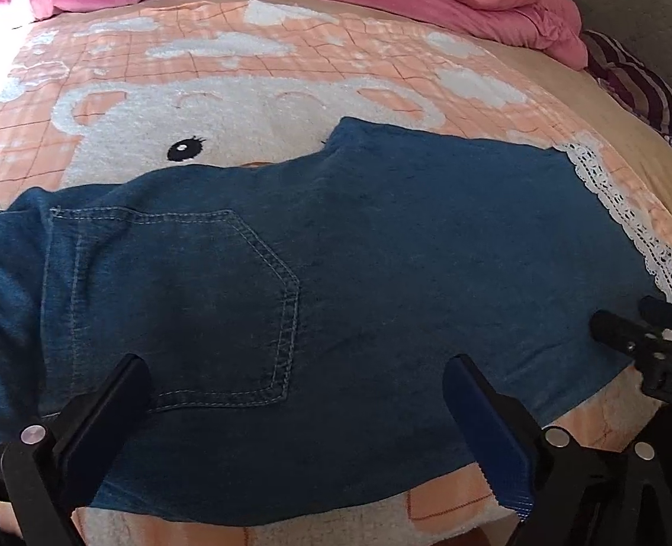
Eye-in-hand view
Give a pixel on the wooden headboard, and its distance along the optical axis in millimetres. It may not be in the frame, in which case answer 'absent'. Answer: absent
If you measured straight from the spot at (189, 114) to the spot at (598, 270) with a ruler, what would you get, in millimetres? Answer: Around 332mm, point to point.
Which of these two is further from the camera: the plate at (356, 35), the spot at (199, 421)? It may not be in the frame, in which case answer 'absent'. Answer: absent
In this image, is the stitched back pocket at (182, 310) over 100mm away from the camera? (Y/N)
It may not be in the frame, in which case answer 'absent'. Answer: Y
